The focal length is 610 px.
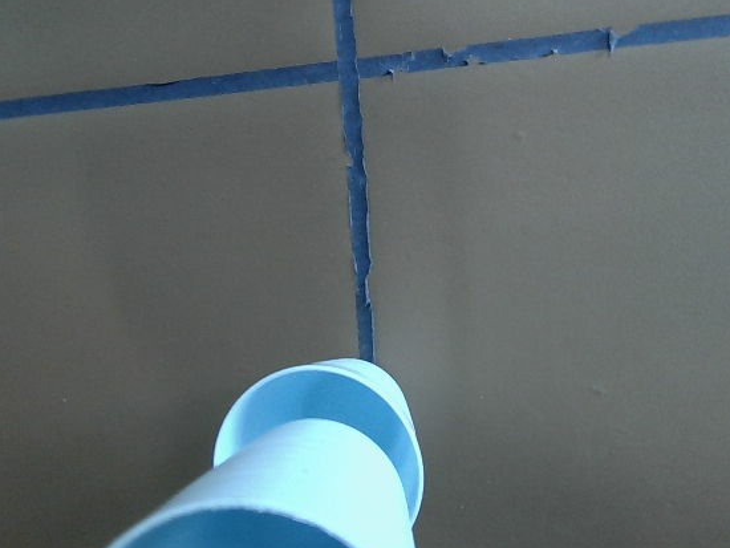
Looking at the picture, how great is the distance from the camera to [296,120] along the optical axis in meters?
0.306

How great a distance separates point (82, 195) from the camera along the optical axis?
1.054ft

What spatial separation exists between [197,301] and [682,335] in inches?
9.34

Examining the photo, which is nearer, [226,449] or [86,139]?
[226,449]

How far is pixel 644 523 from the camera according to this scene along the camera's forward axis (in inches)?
11.57

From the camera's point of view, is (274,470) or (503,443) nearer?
(274,470)

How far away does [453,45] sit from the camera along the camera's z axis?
296mm

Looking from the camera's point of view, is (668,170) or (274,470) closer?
(274,470)

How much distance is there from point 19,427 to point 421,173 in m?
0.253

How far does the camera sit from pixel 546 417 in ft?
0.976

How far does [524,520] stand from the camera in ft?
0.985

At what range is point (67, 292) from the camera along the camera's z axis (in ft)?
1.063

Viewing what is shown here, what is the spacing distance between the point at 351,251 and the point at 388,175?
4.2 cm

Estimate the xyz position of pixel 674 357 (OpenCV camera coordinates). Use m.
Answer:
(0.145, 0.039, 0.290)

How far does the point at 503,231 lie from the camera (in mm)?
297

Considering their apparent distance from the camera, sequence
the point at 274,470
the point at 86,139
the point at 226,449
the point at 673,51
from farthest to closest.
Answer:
the point at 86,139 → the point at 673,51 → the point at 226,449 → the point at 274,470

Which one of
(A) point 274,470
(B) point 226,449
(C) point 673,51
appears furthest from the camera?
(C) point 673,51

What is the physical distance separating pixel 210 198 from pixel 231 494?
21.6cm

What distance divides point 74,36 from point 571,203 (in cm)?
26.8

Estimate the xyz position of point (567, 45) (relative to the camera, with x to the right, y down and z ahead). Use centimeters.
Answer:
(9.6, -10.9, 29.0)

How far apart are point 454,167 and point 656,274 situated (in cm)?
10.7

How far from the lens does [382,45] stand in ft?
0.985

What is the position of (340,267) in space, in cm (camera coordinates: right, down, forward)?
(-1.2, -0.3, 30.6)
